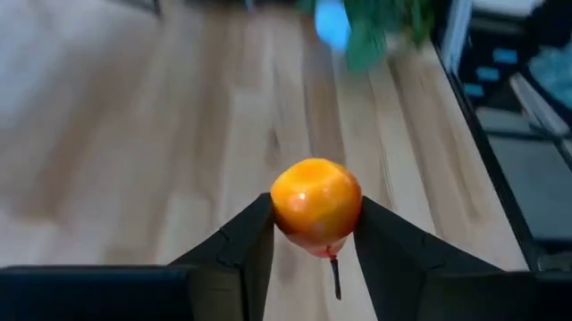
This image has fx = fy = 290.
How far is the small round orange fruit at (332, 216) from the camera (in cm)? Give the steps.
Real span ≈ 2.7 cm
Endpoints: (299, 245), (361, 193)
Apparent span = √((361 − 299)² + (245 − 193)²) = 81 px
Distance = focal length × real span ÷ apparent span = 290 × 2.7 ÷ 81 = 9.7 cm
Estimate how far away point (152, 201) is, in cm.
26.5
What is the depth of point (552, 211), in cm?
34.4
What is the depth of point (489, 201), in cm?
33.2
